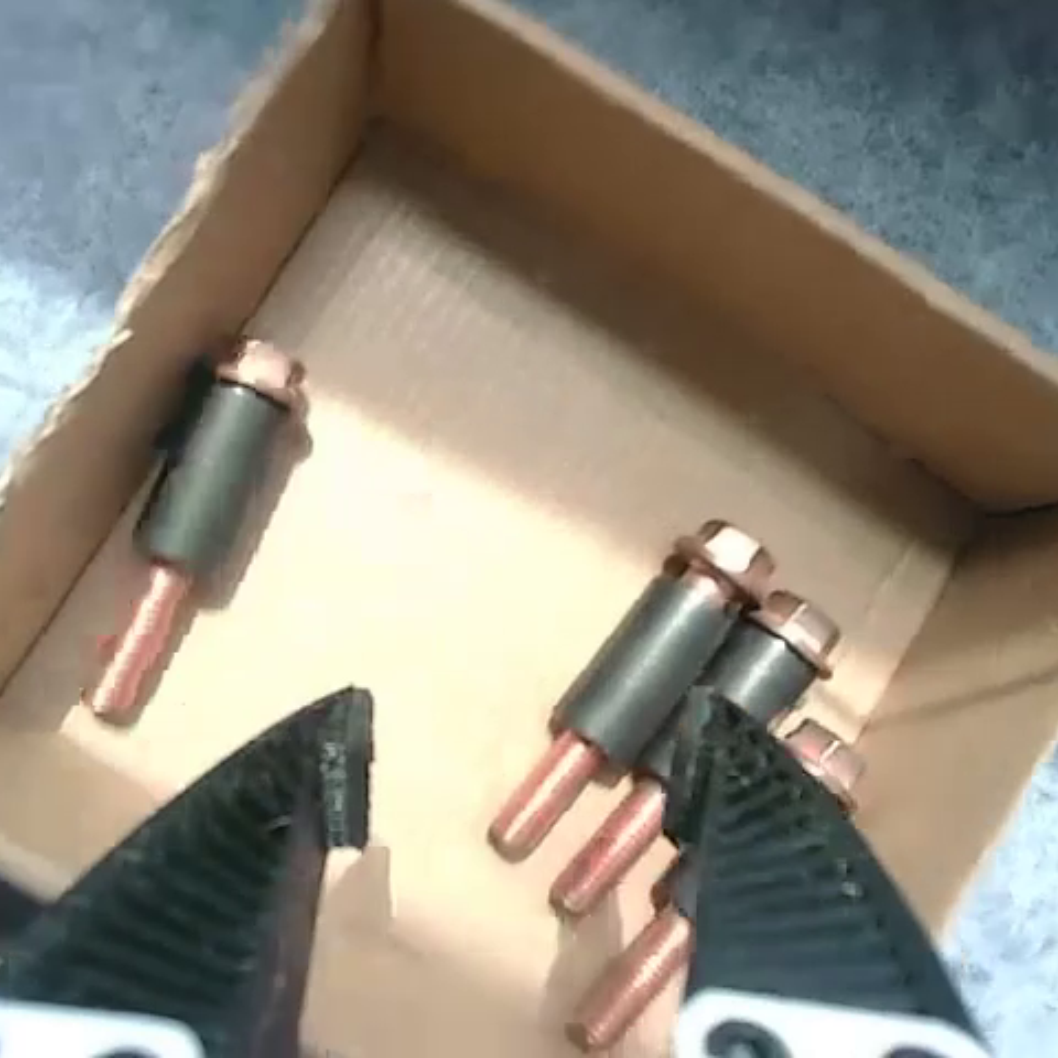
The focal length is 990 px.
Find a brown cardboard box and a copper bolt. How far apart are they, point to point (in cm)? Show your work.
Brown cardboard box: at (580, 331), depth: about 20.2 cm
Copper bolt: at (556, 781), depth: about 18.7 cm
Difference in the image plane: about 8.8 cm
Depth difference = 20.2 - 18.7 = 1.5 cm
Total distance = sqrt(difference in the image plane^2 + depth difference^2) = sqrt(8.8^2 + 1.5^2) = 8.9 cm
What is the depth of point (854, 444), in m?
0.206
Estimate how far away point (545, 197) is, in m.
0.193
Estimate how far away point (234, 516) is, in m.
0.183
